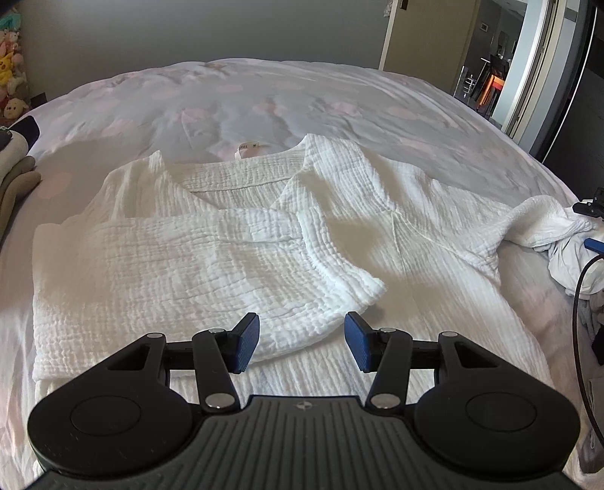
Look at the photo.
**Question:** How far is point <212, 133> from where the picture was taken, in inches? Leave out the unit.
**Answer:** 16.2

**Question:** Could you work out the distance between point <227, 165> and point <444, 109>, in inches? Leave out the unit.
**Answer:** 27.1

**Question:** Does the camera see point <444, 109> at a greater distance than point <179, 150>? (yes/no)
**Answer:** Yes.

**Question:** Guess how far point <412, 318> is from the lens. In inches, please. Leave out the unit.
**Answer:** 9.0

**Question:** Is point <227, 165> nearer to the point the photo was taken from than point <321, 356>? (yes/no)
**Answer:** No.

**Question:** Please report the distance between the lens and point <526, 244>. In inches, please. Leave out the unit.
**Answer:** 12.8

